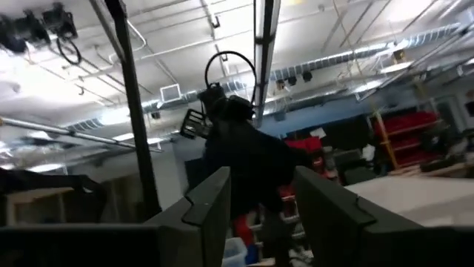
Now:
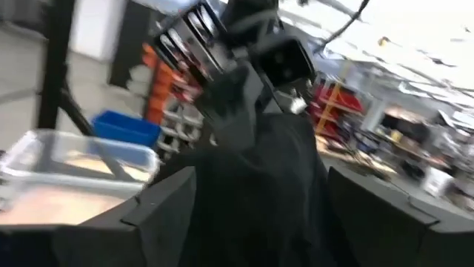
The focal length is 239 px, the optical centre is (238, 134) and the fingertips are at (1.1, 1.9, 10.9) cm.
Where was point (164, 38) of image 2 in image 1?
[184, 129]
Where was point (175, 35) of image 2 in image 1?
[188, 127]
